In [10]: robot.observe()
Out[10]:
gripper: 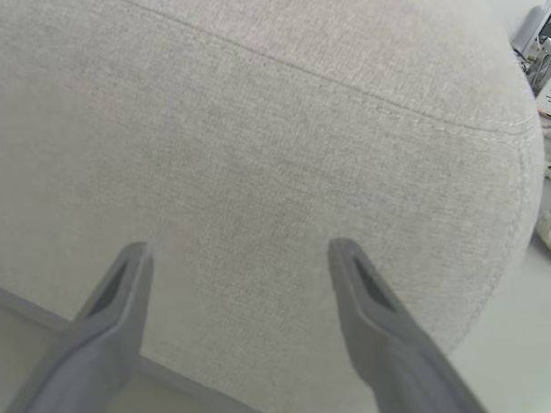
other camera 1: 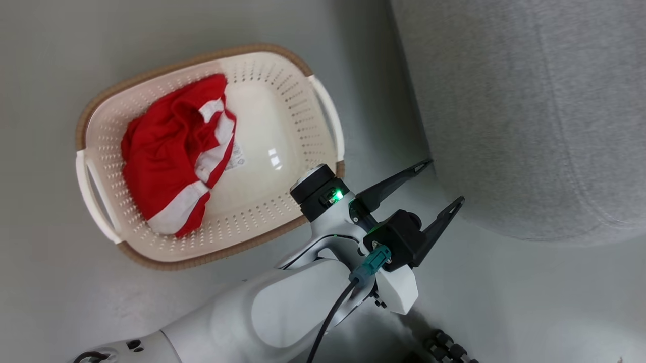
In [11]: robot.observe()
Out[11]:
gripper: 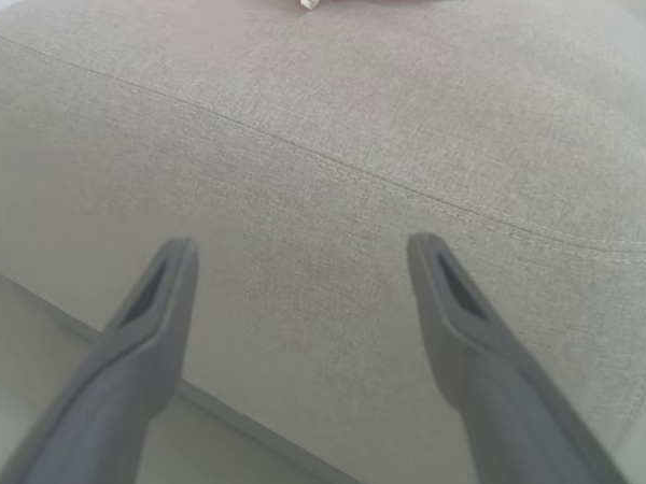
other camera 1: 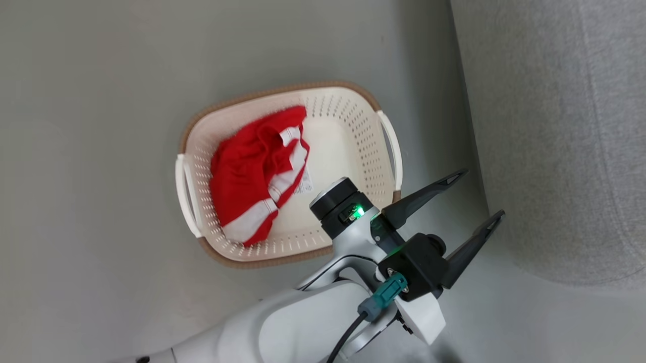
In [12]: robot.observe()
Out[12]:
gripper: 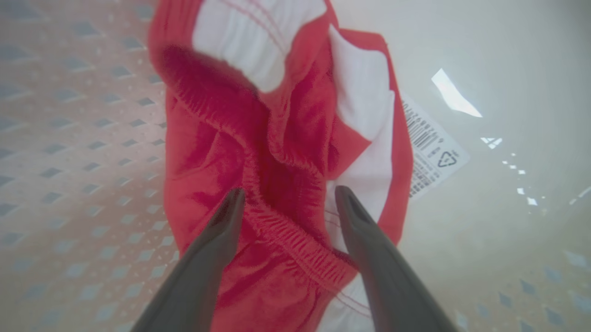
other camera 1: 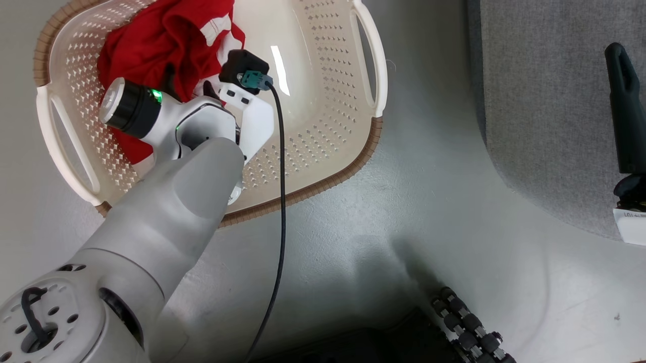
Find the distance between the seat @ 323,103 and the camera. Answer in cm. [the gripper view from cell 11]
30.9 centimeters
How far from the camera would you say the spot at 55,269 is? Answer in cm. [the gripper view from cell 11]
41.7 centimeters
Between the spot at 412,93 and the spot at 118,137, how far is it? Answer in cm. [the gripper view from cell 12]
18.2 centimeters
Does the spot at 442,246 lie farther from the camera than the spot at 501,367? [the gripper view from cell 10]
nope
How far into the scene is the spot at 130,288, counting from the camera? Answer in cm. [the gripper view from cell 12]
14.0 centimeters
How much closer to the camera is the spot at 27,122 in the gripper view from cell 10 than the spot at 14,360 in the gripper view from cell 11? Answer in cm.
31.7 centimeters
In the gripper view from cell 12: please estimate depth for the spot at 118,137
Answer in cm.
13.3 centimeters
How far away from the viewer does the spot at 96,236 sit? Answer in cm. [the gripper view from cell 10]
24.4 centimeters
